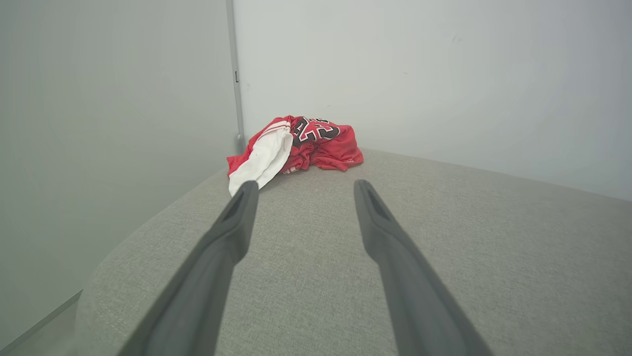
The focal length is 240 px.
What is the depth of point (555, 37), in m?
0.516
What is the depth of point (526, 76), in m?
0.565
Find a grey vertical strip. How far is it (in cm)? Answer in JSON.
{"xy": [240, 126], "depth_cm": 92.4}
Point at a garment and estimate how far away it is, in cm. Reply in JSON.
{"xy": [255, 166], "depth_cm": 38.3}
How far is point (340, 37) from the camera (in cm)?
68.3
